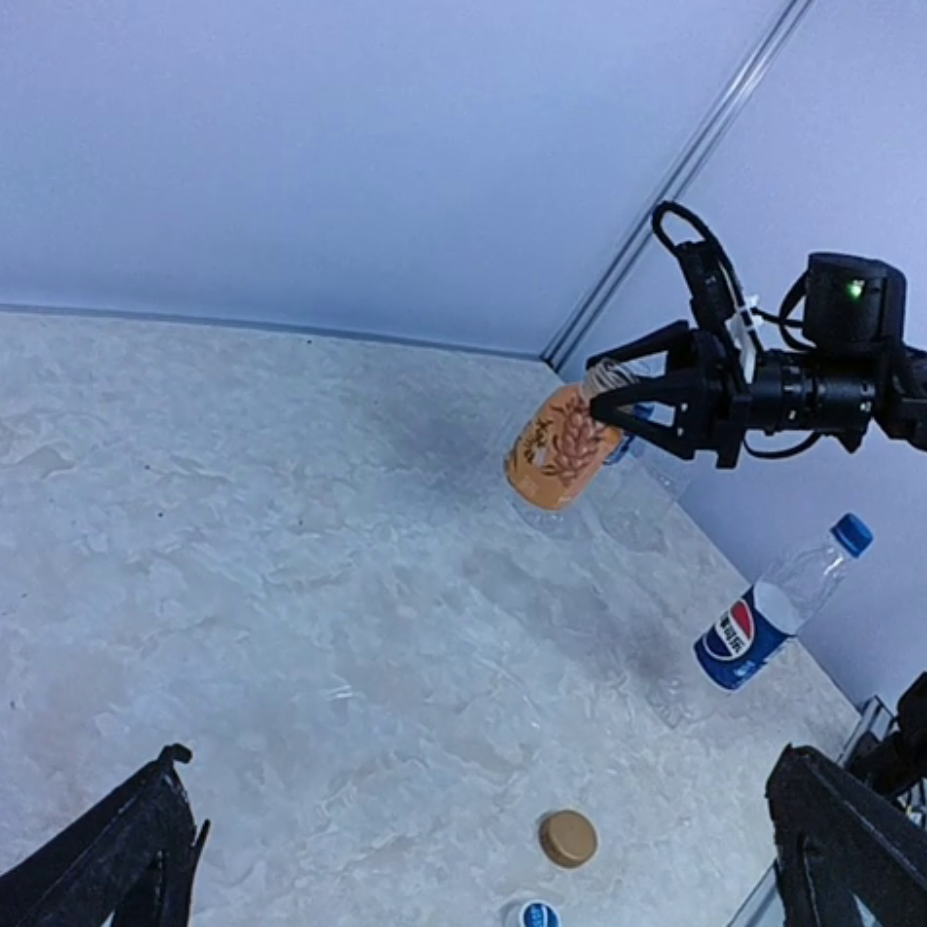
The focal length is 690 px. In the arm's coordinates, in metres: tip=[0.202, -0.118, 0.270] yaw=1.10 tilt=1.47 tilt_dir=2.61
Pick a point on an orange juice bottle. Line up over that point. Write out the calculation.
Orange juice bottle: pixel (561, 448)
Spot straight below the gripper: below the picture
Offset right in the picture ~ 0.140 m
Offset up in the picture ~ 0.363 m
Picture right, in the arm's axes = (cos(yaw), sin(yaw)) = (cos(1.10), sin(1.10)) = (0.454, 0.891)
Picture up, in the arm's axes = (-sin(yaw), cos(yaw)) = (-0.891, 0.454)
Move = offset right * picture right + offset up * picture up = 0.140 * (0.454, 0.891) + 0.363 * (-0.891, 0.454) = (-0.260, 0.290) m
New position = tip + move = (0.202, -0.118) + (-0.260, 0.290) = (-0.058, 0.172) m
Distance to move = sqrt((-0.260)**2 + 0.290**2) = 0.389 m
Lined up before the move (within 0.02 m)? 0.389 >= 0.02, so no
